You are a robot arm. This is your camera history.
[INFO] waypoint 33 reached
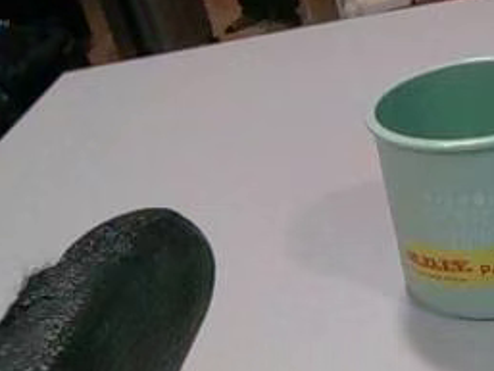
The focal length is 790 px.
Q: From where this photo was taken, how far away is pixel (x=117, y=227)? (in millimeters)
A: Roughly 86 mm.
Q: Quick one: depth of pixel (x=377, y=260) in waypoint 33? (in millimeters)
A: 340 mm.
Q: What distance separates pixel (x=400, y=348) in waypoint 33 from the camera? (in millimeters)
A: 286 mm from the camera.
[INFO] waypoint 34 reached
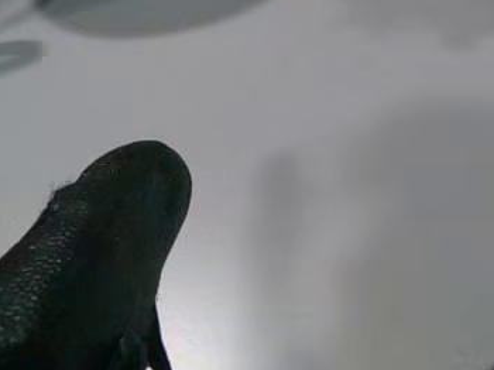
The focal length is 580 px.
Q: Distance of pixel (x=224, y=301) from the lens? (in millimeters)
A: Close to 178 mm.
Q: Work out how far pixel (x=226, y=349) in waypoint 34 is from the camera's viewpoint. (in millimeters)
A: That's 169 mm.
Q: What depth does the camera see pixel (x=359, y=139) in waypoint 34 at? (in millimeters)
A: Looks like 205 mm.
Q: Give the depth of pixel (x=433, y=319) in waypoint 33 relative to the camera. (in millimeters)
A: Looks like 294 mm.
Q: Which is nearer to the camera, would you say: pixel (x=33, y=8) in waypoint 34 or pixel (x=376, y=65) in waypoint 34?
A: Pixel (x=376, y=65) in waypoint 34, it seems.
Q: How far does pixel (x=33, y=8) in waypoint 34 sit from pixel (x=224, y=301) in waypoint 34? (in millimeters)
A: My estimate is 199 mm.
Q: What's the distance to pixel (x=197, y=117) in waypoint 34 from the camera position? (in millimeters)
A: Somewhere near 225 mm.
